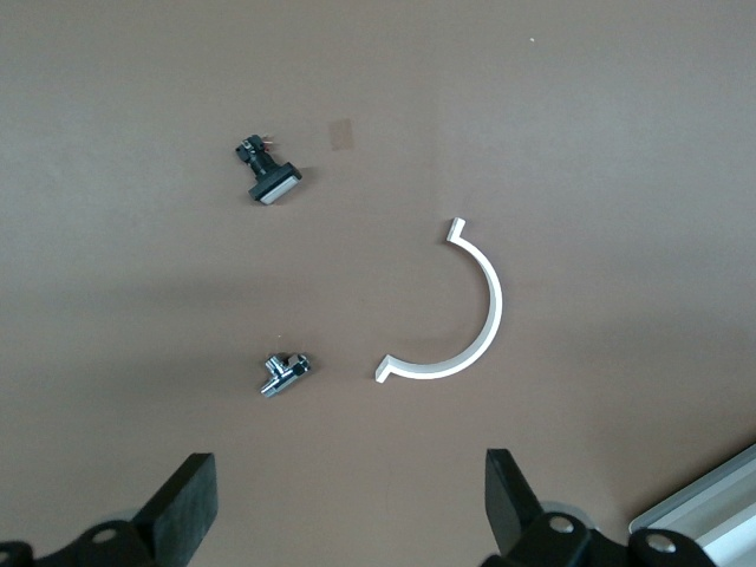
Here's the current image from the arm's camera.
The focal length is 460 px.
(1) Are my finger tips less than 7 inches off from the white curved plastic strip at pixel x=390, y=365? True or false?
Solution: False.
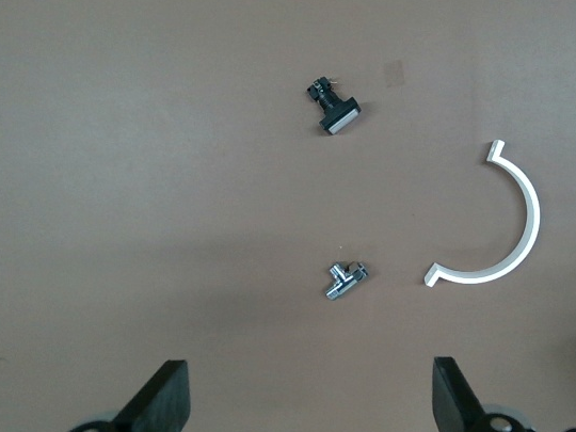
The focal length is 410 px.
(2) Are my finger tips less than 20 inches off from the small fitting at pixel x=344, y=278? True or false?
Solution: True.
